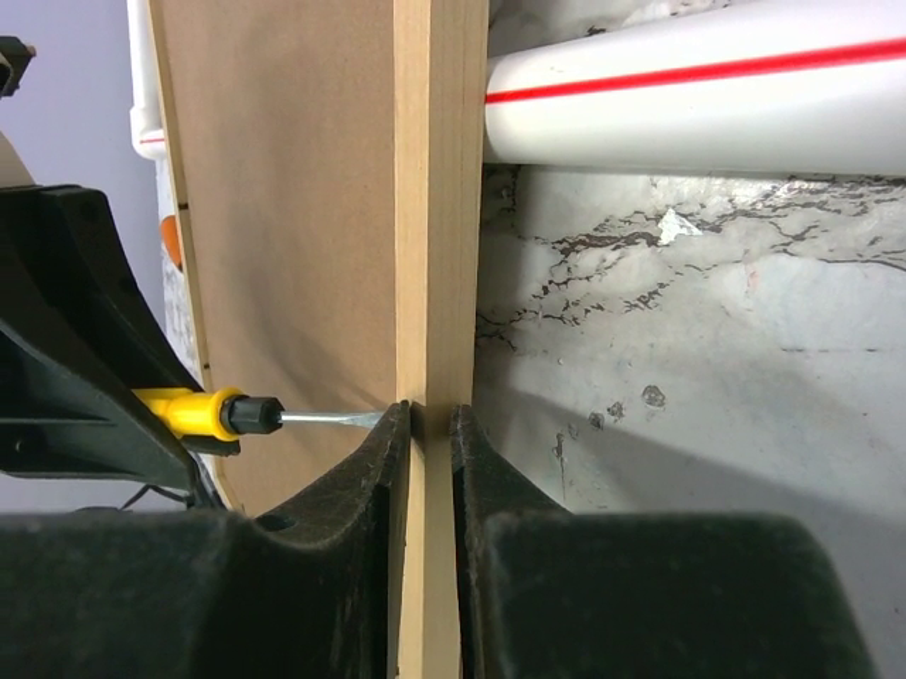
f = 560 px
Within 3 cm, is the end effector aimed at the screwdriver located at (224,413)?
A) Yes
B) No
B
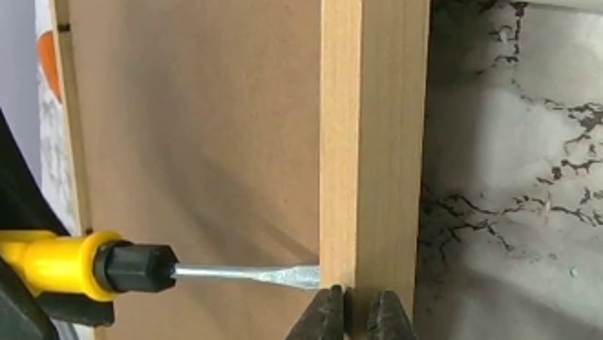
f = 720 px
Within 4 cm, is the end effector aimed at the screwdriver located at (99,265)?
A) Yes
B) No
B
